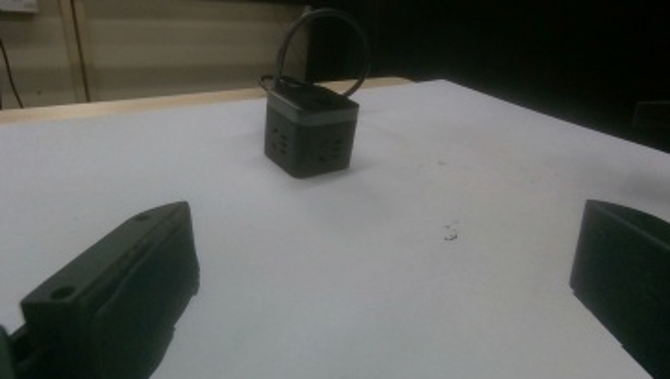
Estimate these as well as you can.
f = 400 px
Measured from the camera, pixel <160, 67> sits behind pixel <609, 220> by 1444mm.
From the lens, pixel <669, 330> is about 66mm away.
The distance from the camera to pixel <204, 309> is 194mm.
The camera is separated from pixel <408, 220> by 291mm.
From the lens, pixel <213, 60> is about 1649mm away.
